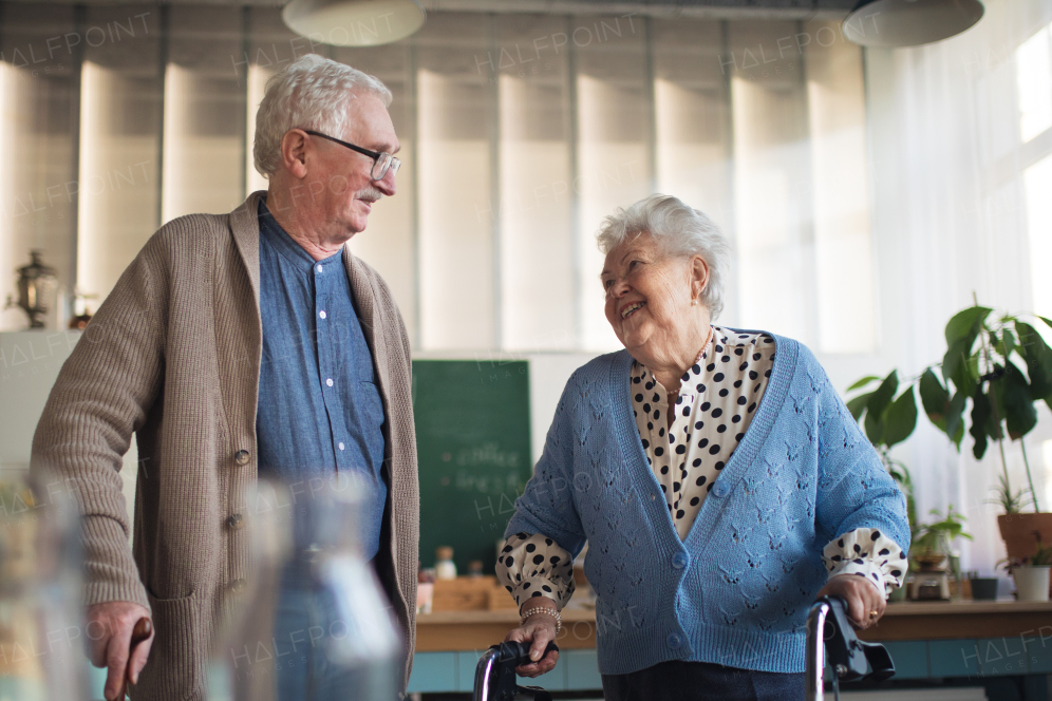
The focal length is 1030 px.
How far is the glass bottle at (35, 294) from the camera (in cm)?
503.9
